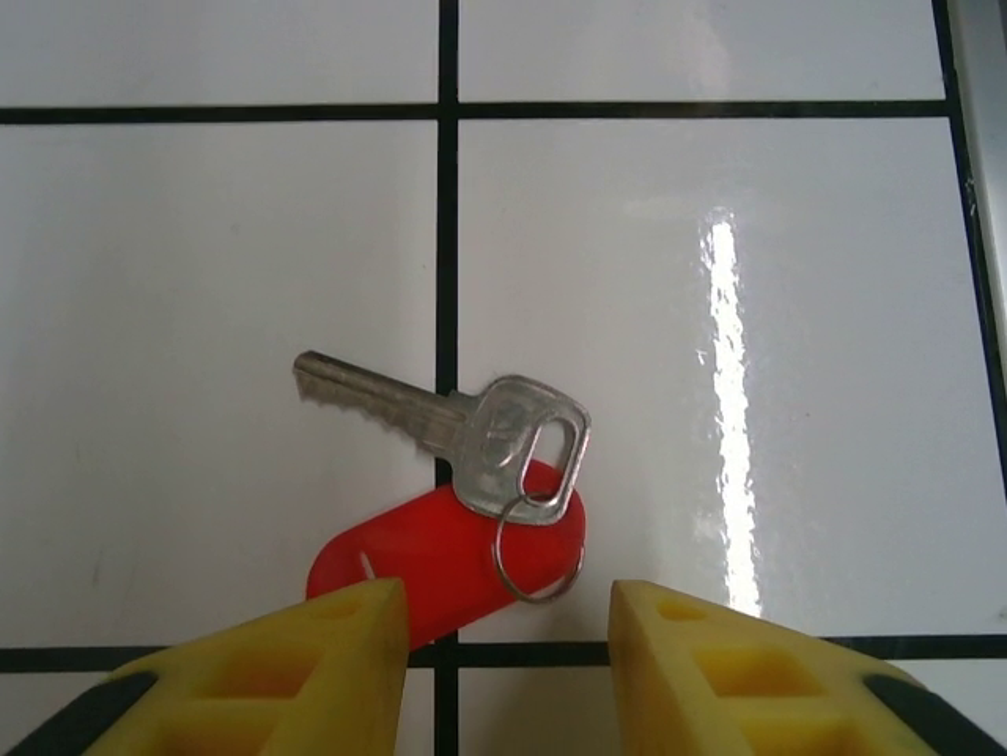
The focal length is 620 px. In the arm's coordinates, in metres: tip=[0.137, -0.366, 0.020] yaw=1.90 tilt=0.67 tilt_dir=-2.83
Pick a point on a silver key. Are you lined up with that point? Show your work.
Silver key: at (425, 413)
Where the gripper would land if lowered straight down: (508, 599)
Error right in the picture ~ -0.015 m
Error up in the picture ~ 0.031 m
Picture right, in the arm's axes = (cos(yaw), sin(yaw)) = (cos(1.90), sin(1.90)) = (-0.323, 0.946)
Picture up, in the arm's axes = (-sin(yaw), cos(yaw)) = (-0.946, -0.323)
Move = error right * picture right + error up * picture up = -0.015 * (-0.323, 0.946) + 0.031 * (-0.946, -0.323) = (-0.024, -0.024) m
Goal = tip + move = (0.137, -0.366) + (-0.024, -0.024) = (0.113, -0.390) m
Length of the move = sqrt((-0.024)**2 + (-0.024)**2) = 0.034 m
Lined up (within 0.02 m)? 0.034 >= 0.02, so no
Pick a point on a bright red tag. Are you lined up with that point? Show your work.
Bright red tag: at (417, 567)
Where the gripper would land if lowered straight down: (508, 599)
Error right in the picture ~ -0.015 m
Error up in the picture ~ 0.005 m
Picture right, in the arm's axes = (cos(yaw), sin(yaw)) = (cos(1.90), sin(1.90)) = (-0.323, 0.946)
Picture up, in the arm's axes = (-sin(yaw), cos(yaw)) = (-0.946, -0.323)
Move = error right * picture right + error up * picture up = -0.015 * (-0.323, 0.946) + 0.005 * (-0.946, -0.323) = (0.000, -0.016) m
Goal = tip + move = (0.137, -0.366) + (0.000, -0.016) = (0.137, -0.382) m
Length of the move = sqrt(0.000**2 + (-0.016)**2) = 0.016 m
Lined up (within 0.02 m)? 0.016 < 0.02, so yes
